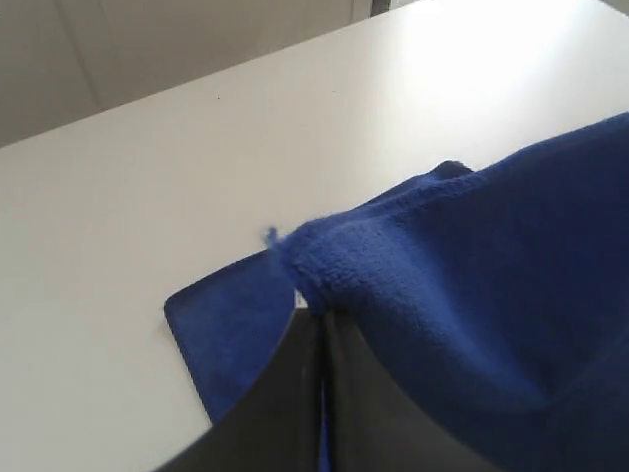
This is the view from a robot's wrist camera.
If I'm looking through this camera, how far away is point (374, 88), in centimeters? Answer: 55.7 centimeters
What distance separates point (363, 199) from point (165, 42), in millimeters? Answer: 374 millimeters
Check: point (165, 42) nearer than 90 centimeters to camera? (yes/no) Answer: yes
